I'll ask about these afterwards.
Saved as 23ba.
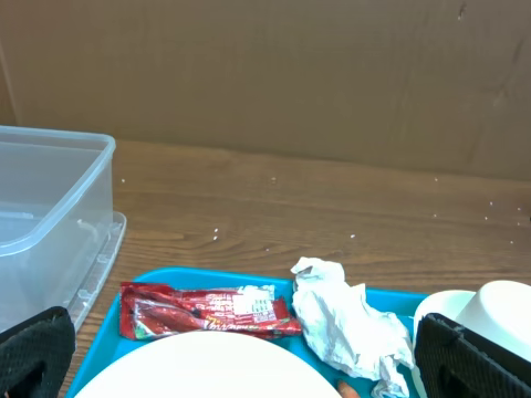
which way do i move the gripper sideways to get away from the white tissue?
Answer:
left
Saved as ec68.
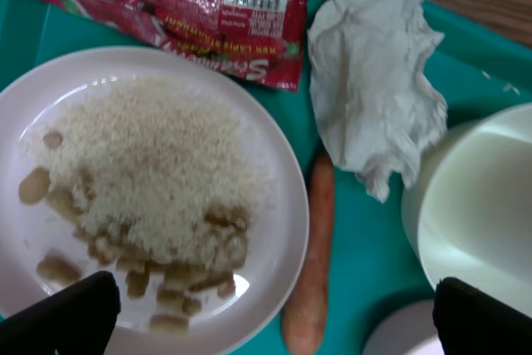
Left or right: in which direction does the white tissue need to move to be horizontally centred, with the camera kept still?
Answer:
left
